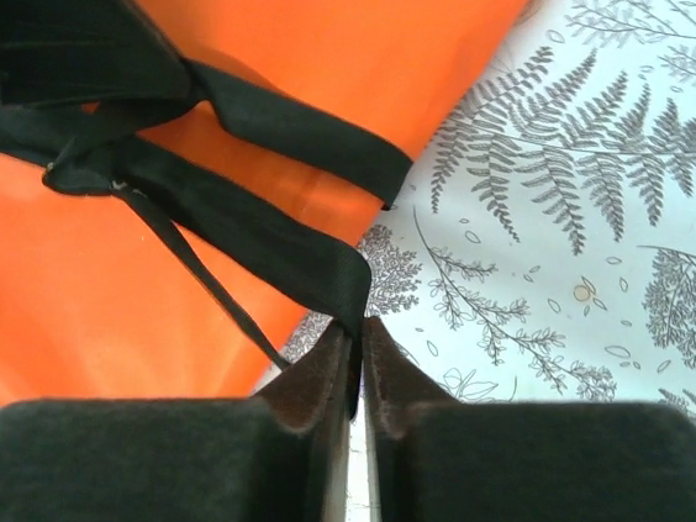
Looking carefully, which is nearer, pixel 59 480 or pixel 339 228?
pixel 59 480

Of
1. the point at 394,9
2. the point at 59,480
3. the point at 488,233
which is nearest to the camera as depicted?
the point at 59,480

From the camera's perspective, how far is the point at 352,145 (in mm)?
221

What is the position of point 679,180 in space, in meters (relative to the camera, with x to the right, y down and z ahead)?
(0.159, -0.038, 0.226)

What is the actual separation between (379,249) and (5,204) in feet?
0.61

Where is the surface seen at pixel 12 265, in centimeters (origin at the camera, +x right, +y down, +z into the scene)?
(-16.6, 0.2, 24.4)

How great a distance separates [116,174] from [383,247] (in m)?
0.13

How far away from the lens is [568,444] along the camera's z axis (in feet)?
0.11

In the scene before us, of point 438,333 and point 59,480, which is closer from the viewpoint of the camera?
point 59,480

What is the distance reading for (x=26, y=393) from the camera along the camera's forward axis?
248 millimetres

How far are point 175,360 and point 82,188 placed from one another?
92 millimetres

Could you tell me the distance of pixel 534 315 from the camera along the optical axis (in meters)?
0.23

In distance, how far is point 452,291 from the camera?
244mm

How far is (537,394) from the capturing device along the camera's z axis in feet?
0.77

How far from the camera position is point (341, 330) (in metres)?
0.13

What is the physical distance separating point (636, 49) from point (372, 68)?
132 millimetres

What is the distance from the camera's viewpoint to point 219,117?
0.749ft

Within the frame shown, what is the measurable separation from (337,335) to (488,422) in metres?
0.09

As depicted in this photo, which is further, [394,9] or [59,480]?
[394,9]

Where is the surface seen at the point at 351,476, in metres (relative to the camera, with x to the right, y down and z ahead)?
(0.001, 0.045, 0.101)

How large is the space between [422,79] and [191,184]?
0.12 metres

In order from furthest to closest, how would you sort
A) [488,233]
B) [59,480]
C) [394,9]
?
[488,233] → [394,9] → [59,480]

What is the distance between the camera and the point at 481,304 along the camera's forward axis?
241 millimetres
